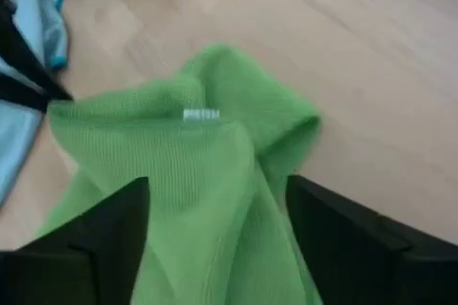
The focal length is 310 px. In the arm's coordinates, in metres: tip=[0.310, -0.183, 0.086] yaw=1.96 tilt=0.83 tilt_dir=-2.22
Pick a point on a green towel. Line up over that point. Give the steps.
Green towel: pixel (217, 162)
Going straight down, the gripper lands at: (274, 208)
Offset right in the picture ≈ -0.028 m
Offset up in the picture ≈ 0.028 m
Picture right, in the arm's axes = (cos(yaw), sin(yaw)) = (cos(1.96), sin(1.96)) = (-0.379, 0.925)
Picture up, in the arm's axes = (-sin(yaw), cos(yaw)) = (-0.925, -0.379)
Move = offset right · picture right + offset up · picture up = -0.028 · (-0.379, 0.925) + 0.028 · (-0.925, -0.379) = (-0.015, -0.037) m
New position = tip + move = (0.310, -0.183) + (-0.015, -0.037) = (0.295, -0.220) m
Length of the move = √((-0.015)² + (-0.037)²) = 0.040 m
Lined up already (within 0.02 m)? 0.040 ≥ 0.02, so no
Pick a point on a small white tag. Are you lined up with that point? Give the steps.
Small white tag: pixel (193, 114)
Going straight down, the gripper lands at: (274, 208)
Offset right in the picture ≈ -0.040 m
Offset up in the picture ≈ 0.058 m
Picture right, in the arm's axes = (cos(yaw), sin(yaw)) = (cos(1.96), sin(1.96)) = (-0.379, 0.925)
Picture up, in the arm's axes = (-sin(yaw), cos(yaw)) = (-0.925, -0.379)
Move = offset right · picture right + offset up · picture up = -0.040 · (-0.379, 0.925) + 0.058 · (-0.925, -0.379) = (-0.038, -0.059) m
New position = tip + move = (0.310, -0.183) + (-0.038, -0.059) = (0.272, -0.242) m
Length of the move = √((-0.038)² + (-0.059)²) = 0.070 m
Lined up (within 0.02 m)? 0.070 ≥ 0.02, so no
